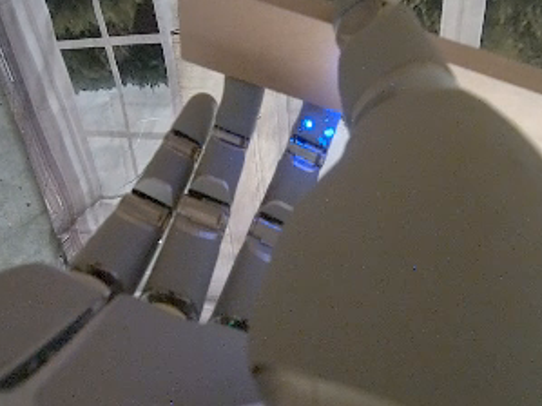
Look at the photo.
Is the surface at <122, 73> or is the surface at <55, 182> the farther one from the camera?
the surface at <55, 182>
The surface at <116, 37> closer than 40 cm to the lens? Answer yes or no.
no
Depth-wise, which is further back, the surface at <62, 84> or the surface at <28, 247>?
the surface at <28, 247>
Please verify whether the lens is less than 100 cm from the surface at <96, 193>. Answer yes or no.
yes
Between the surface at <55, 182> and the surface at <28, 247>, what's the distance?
14.7 cm
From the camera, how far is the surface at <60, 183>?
71.0 cm
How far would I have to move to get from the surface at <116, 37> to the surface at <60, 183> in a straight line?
28.1 cm
